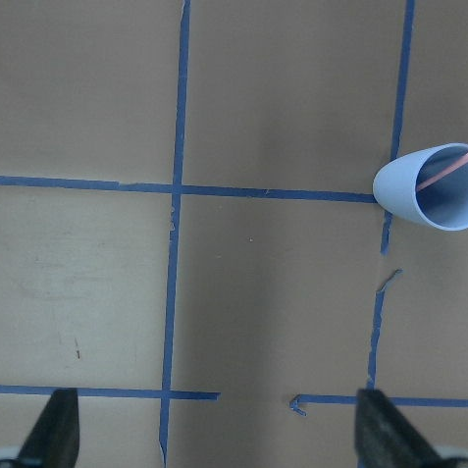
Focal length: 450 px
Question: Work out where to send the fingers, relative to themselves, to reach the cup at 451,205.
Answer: 0.262 m to the right; 0.055 m up; 0.309 m forward

